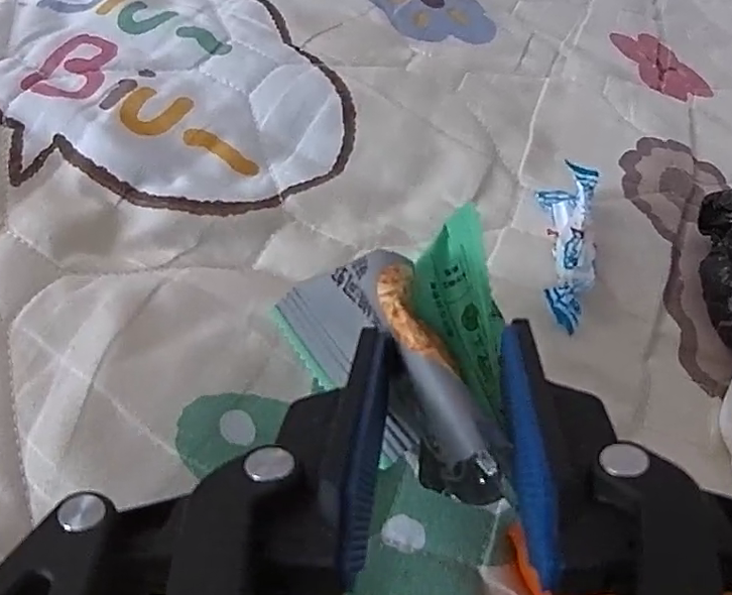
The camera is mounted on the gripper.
Prompt: Let me know the depth of point (90, 522). Report lengths in mm. Reply in plain English.
Response: Close to 74 millimeters.

Prompt: What's the camera's distance to point (159, 90), in mm? Reply in plain English.
Response: That's 223 millimeters.

Prompt: Point (727, 303) is how far from the camera, in mm? Reply in plain English.
Response: I'd say 208 millimeters.

